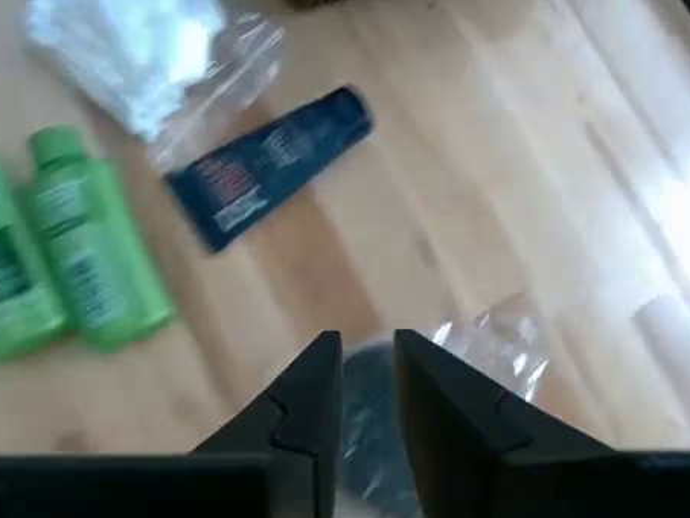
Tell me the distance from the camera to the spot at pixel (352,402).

22.6cm

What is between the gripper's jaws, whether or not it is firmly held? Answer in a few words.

a dark item in clear plastic

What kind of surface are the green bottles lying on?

a light wooden surface

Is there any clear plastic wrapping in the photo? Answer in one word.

Yes

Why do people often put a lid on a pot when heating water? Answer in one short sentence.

A lid keeps the heat in, so the water boils faster.

